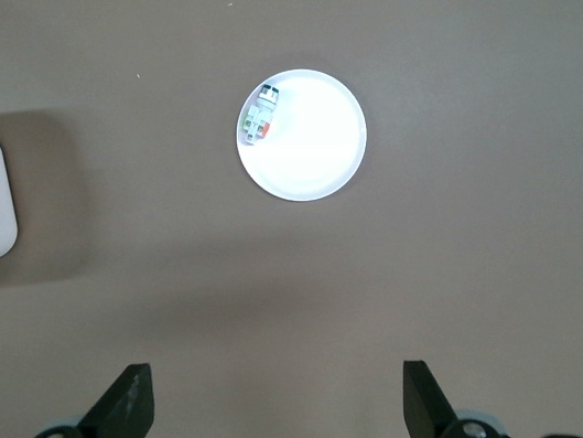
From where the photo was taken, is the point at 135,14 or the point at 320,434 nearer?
the point at 135,14

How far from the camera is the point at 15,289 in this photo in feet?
2.210

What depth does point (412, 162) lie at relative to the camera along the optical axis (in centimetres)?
61.6

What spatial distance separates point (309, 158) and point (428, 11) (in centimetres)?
26.5

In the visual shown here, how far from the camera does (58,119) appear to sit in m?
0.636

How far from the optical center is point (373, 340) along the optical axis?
654mm

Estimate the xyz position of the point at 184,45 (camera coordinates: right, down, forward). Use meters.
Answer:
(-0.153, -0.249, 0.613)

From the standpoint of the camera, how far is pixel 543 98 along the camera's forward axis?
0.594 metres

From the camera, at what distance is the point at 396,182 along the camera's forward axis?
0.621 m

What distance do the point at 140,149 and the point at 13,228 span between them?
0.729ft

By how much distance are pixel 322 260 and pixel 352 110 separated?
22.4 centimetres

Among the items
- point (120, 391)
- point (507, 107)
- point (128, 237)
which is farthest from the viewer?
point (128, 237)

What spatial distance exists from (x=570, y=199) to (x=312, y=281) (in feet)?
1.315

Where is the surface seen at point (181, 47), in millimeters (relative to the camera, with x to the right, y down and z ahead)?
(-158, -246, 614)

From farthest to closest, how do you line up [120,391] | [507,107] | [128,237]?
[128,237] > [507,107] > [120,391]

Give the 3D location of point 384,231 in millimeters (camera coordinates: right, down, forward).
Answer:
(138, 18, 631)

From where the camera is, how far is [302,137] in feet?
2.026

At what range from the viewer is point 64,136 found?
2.095ft

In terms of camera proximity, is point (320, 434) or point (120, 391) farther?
point (320, 434)

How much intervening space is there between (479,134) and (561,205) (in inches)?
6.42

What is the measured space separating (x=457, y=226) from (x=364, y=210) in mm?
142

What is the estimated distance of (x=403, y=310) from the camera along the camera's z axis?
0.645m
